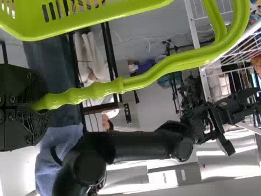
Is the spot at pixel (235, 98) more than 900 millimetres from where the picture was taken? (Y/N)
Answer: N
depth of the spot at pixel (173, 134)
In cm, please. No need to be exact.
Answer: 59 centimetres
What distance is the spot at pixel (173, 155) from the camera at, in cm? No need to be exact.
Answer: 57 centimetres
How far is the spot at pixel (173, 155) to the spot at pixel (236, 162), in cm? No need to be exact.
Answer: 386 centimetres
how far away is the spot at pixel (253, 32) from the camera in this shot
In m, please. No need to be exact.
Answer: 0.39 metres
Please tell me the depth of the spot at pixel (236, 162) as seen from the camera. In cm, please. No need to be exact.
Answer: 386 centimetres
